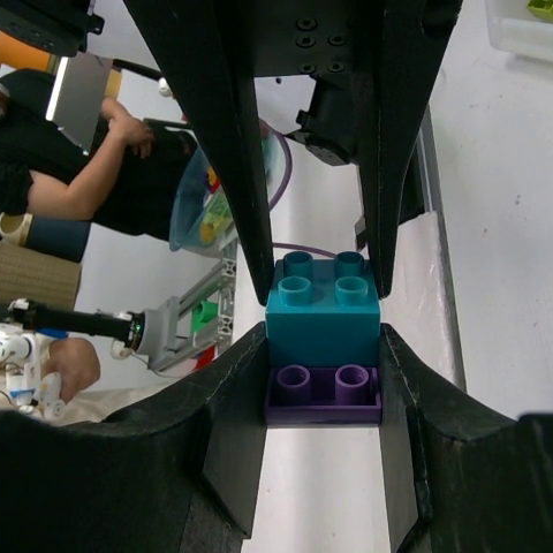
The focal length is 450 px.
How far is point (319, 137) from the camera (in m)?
0.462
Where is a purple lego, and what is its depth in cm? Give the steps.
Position in the image: (326, 394)
Edges: (322, 368), (323, 423)
Size in the image = sqrt((323 - 322)^2 + (423 - 368)^2) = 55 px
Real size ≈ 1.5 cm
Distance from the camera = focal length * real size / size in the image = 450 * 1.5 / 55 = 12.3 cm
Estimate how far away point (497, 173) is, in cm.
43.2
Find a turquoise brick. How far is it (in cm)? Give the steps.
Position in the image: (324, 317)
Edges: (266, 309), (379, 309)
Size in the image = 379 - 266 = 113 px
Real size ≈ 3.0 cm
Distance from the camera = focal length * real size / size in the image = 450 * 3.0 / 113 = 11.9 cm
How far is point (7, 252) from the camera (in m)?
1.930
